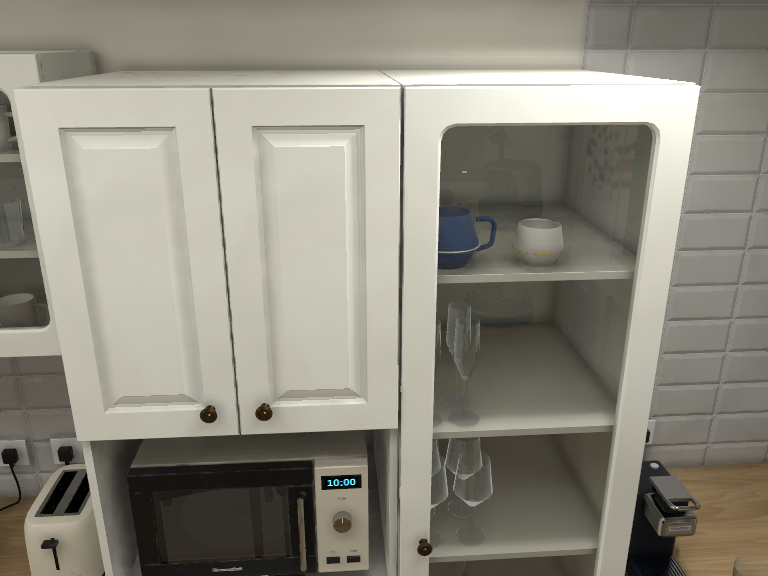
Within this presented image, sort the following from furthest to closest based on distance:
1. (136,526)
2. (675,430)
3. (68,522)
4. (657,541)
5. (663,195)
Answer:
(675,430)
(657,541)
(68,522)
(136,526)
(663,195)

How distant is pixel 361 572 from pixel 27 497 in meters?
1.07

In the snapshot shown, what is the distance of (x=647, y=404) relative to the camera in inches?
51.90

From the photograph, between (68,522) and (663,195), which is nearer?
(663,195)

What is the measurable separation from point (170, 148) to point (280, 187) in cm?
18.5

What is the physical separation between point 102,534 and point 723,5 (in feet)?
6.02

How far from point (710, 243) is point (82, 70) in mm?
1628

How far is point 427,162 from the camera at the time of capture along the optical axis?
112.3cm

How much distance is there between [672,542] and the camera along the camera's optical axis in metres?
1.66

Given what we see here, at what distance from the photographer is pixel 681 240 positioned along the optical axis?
5.981 feet

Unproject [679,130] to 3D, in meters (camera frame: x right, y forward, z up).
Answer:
(0.498, 1.136, 0.265)

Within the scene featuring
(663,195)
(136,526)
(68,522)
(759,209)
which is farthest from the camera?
(759,209)

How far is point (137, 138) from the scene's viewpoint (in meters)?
1.08

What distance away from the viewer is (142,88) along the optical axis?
1.06 metres

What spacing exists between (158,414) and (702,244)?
145.1 cm

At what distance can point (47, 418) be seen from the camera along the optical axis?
73.34 inches

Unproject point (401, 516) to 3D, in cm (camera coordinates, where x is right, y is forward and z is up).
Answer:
(3.5, 136.6, -46.3)

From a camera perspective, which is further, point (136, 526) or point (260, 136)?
point (136, 526)

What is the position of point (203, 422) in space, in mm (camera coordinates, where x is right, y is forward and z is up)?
(-337, 1259, -251)

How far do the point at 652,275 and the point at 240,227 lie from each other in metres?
0.74

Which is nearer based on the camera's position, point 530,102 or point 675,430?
point 530,102

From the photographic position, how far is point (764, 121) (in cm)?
172.6

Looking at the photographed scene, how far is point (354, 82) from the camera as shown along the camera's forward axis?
45.11 inches
